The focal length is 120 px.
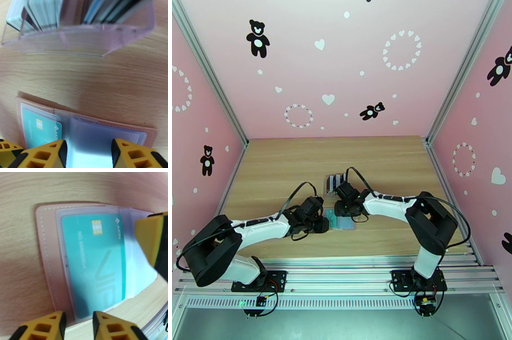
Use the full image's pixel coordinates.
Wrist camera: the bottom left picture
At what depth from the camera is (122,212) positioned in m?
0.108

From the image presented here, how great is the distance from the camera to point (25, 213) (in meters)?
0.071

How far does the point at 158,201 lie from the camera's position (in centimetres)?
15.3

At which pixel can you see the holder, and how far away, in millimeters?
(45, 255), 82 millimeters

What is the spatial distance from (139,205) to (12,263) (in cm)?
15.1

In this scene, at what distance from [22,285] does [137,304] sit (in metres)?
0.150

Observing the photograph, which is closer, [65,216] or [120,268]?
[65,216]

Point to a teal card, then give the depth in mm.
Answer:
(95, 266), 96 mm

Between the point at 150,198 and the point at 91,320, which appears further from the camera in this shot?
the point at 150,198

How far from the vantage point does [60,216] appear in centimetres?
8.3

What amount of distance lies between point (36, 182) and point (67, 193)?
2.7 cm

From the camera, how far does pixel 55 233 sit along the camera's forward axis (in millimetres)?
83

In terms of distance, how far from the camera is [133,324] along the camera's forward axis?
6.4 cm

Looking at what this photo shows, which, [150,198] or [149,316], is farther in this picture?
[149,316]

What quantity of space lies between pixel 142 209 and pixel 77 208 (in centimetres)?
9.3

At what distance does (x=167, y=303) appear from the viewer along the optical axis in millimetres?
231

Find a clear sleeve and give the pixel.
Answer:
(137,263)

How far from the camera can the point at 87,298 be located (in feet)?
0.318

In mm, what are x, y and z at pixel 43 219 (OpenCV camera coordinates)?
(-29, -27, 78)

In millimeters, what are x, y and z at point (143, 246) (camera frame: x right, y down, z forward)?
(46, -7, 82)
